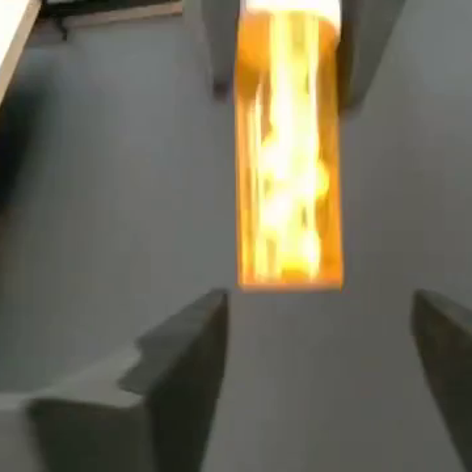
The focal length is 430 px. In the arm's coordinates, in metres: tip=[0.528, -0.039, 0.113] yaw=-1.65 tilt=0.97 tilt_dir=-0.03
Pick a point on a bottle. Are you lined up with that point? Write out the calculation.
Bottle: at (290, 28)
Where the gripper would land if lowered vertically: (319, 314)
Offset right in the picture ≈ -0.003 m
Offset up in the picture ≈ 0.036 m
Picture right, in the arm's axes = (cos(yaw), sin(yaw)) = (cos(-1.65), sin(-1.65)) = (-0.079, -0.997)
Picture up, in the arm's axes = (-sin(yaw), cos(yaw)) = (0.997, -0.079)
Move = offset right × picture right + offset up × picture up = -0.003 × (-0.079, -0.997) + 0.036 × (0.997, -0.079) = (0.036, 0.000) m
Goal = tip + move = (0.528, -0.039) + (0.036, 0.000) = (0.564, -0.039) m
Length of the move = √(0.036² + 0.000²) = 0.036 m
Lined up (within 0.02 m)? 0.036 ≥ 0.02, so no
